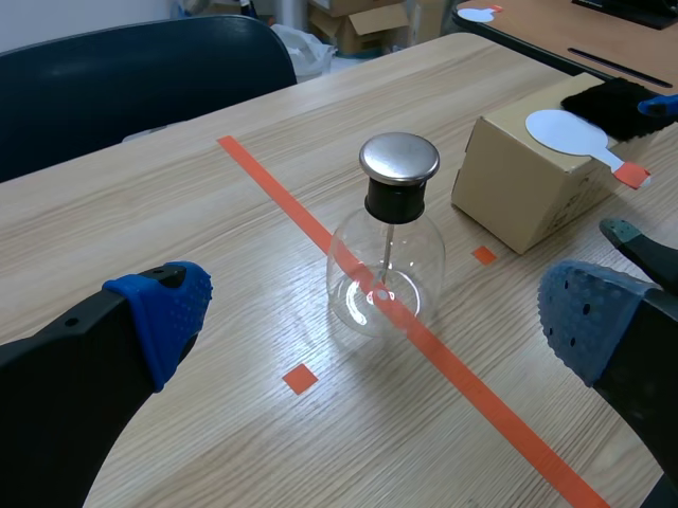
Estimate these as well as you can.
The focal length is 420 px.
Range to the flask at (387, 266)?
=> 291mm
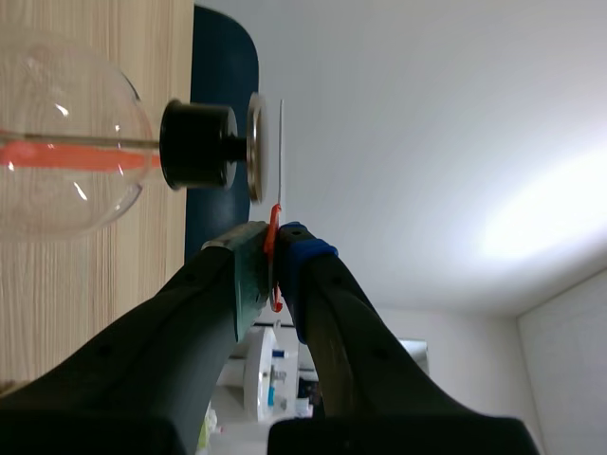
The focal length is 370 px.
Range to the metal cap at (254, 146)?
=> 142mm
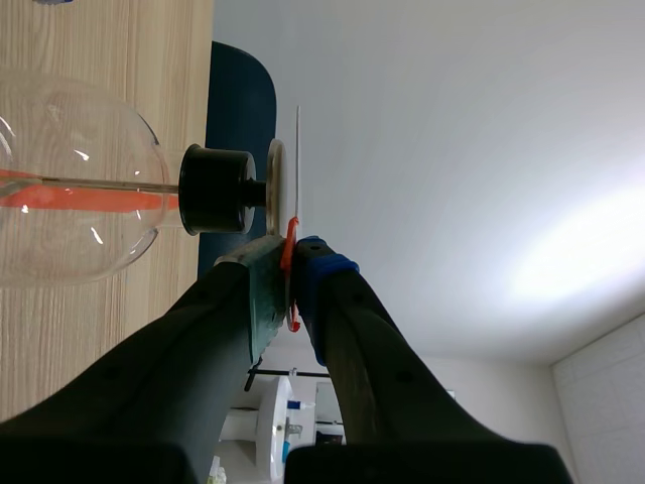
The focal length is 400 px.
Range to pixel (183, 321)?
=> 79mm
